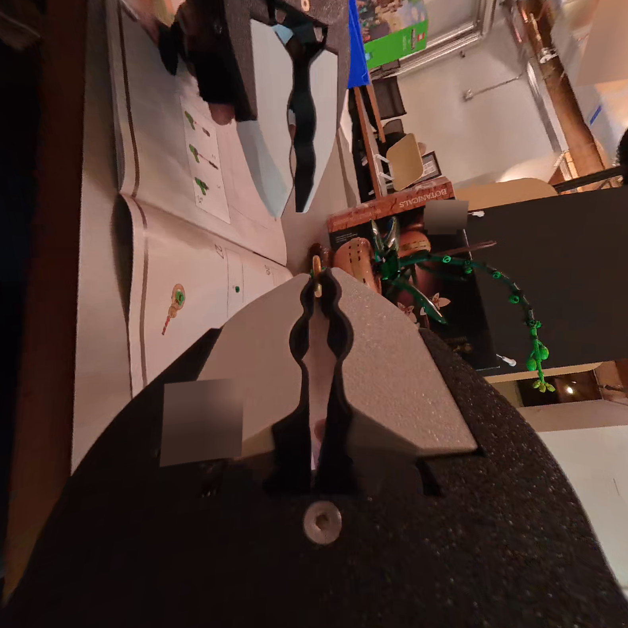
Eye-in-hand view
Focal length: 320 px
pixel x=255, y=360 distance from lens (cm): 8.5
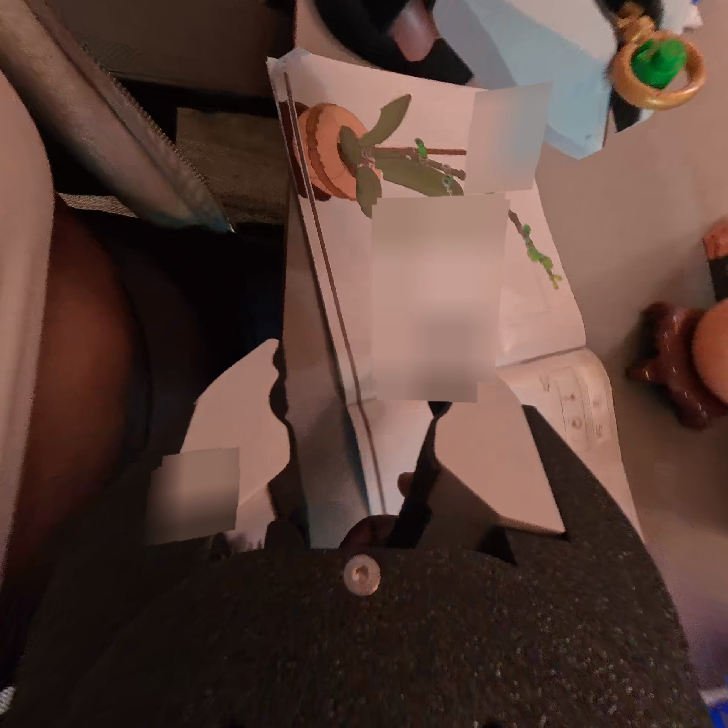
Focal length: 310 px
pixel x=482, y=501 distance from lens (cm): 6.4
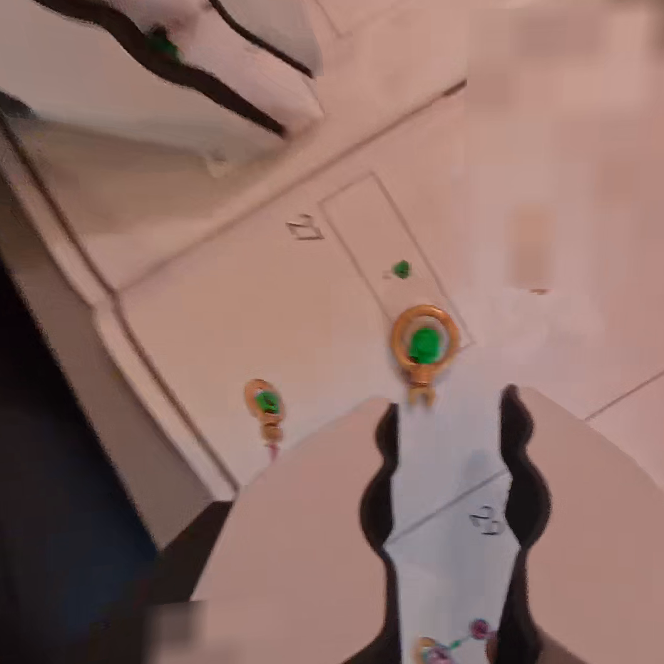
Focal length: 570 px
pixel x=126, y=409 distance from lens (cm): 17.8
